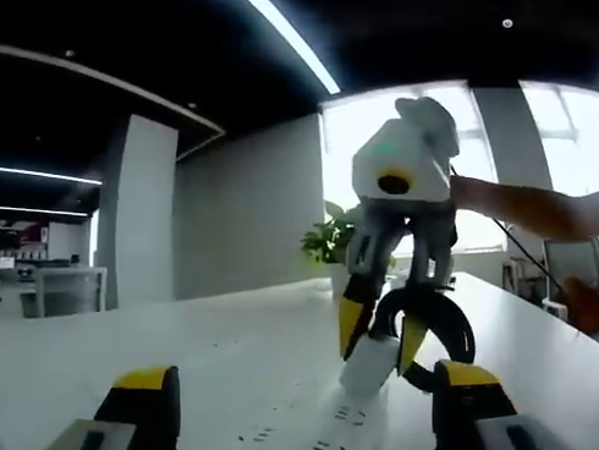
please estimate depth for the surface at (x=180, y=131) Somewhere near 282.2 centimetres.
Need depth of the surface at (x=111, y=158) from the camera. 218.3 centimetres.
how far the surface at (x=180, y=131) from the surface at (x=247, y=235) It's about 158.8 centimetres.
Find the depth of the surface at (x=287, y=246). It's about 253.0 centimetres away.
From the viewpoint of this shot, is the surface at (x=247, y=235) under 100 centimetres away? no
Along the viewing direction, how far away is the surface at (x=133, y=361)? Depth: 28.5 centimetres.
